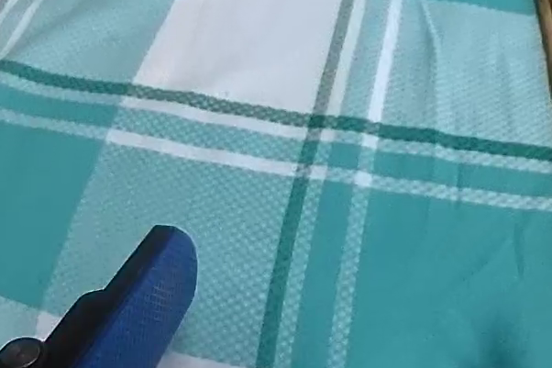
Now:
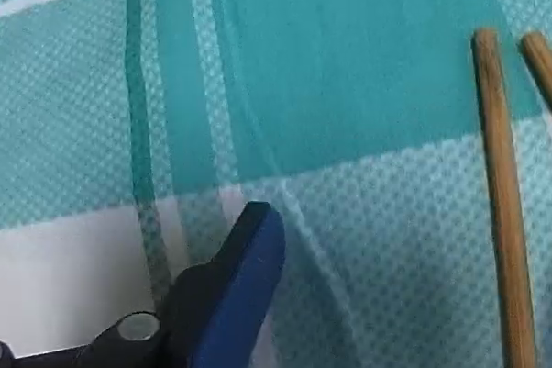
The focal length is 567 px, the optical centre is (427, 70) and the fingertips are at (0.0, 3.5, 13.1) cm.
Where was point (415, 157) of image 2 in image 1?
[488, 11]
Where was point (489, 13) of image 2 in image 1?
out of view
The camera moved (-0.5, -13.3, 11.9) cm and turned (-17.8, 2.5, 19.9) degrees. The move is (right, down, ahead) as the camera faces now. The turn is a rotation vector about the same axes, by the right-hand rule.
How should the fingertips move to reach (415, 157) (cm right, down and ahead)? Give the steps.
Match in image 1: (488, 11)
Lens distortion: small
Without the rotation = (488, 11) rotated by (17.8, -2.5, -19.9) degrees = (410, -190)
Disparity in y = -190 - 157 = -347 px
Pixels from centre = -190 - 70 = -260 px
Depth = (focal length * move down - pixels from centre * move ahead) / disparity = (567 * (-13.3) - (-260) * 11.9) / (-347) = (-7541.1 - (-3094)) / (-347) = -4447.1 / (-347) = 12.8 cm
Right of the camera = (x - centre x) * depth / focal length = (415 - 427) * 12.8 / 567 = -0.3 cm
Down from the camera = (y - centre y) * depth / focal length = (157 - 70) * 12.8 / 567 = 2.0 cm
From the fingertips = (right, down, depth) - fingertips = (-0.3, 2.0, 12.8) - (0.0, 3.5, 13.1) = (-0.3, -1.5, -0.3) cm
Between the fingers? maybe
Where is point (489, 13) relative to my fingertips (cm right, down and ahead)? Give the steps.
Match in image 1: out of view, so can't triangulate
Depth by eye: about 14.1 cm
Right of the camera = (x - centre x) * depth / focal length = (489 - 427) * 14.1 / 567 = 1.5 cm
Down from the camera = (y - centre y) * depth / focal length = (13 - 70) * 14.1 / 567 = -1.4 cm
From the fingertips = (right, down, depth) - fingertips = (1.5, -1.4, 14.1) - (0.0, 3.5, 13.1) = (1.5, -4.9, 1.0) cm
Between the fingers? no
